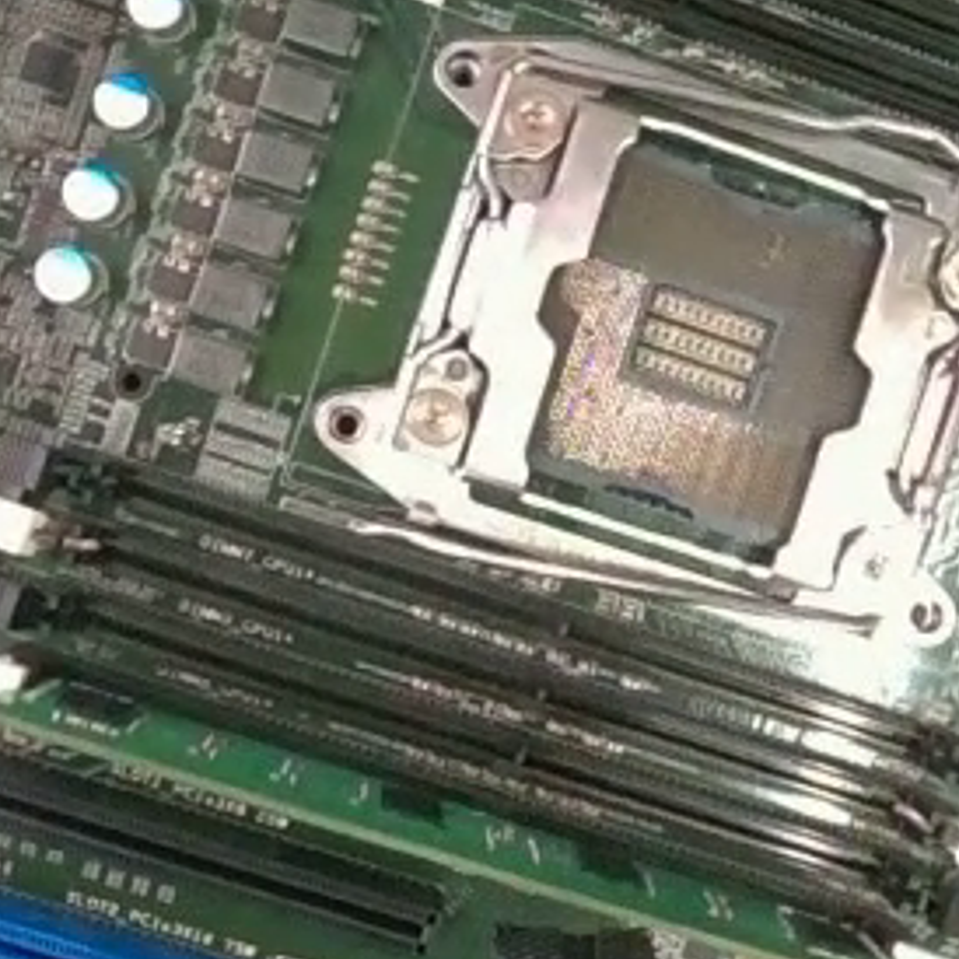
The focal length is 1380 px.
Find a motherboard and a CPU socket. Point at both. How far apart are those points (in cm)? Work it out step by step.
Motherboard: pixel (498, 302), depth ~ 20.2 cm
CPU socket: pixel (708, 320), depth ~ 20.9 cm
Difference across the image ~ 3.2 cm
Depth difference = 20.9 - 20.2 = 0.7 cm
Distance = sqrt(difference across the image**2 + depth difference**2) = sqrt(3.2**2 + 0.7**2) = 3.3 cm
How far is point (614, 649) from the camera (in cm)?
21.1
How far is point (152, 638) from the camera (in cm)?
20.4
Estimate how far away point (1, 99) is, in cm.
20.5
